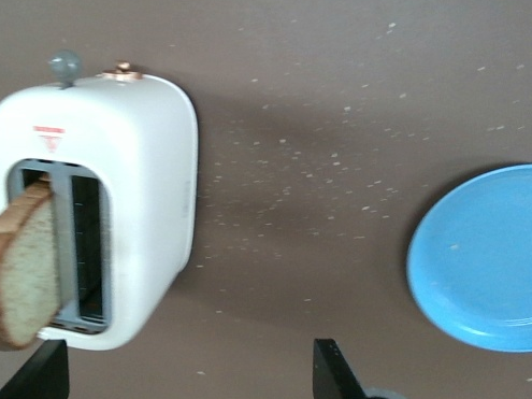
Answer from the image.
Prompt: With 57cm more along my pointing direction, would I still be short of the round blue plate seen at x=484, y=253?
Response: nope

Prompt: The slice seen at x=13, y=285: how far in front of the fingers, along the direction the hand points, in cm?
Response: 11.4cm

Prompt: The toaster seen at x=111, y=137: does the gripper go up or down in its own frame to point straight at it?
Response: up

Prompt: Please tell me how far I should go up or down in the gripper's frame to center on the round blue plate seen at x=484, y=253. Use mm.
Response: 22mm down

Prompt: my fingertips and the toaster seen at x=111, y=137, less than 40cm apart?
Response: yep

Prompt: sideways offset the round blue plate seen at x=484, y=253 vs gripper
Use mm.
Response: 276mm right

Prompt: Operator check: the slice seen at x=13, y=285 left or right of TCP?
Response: left

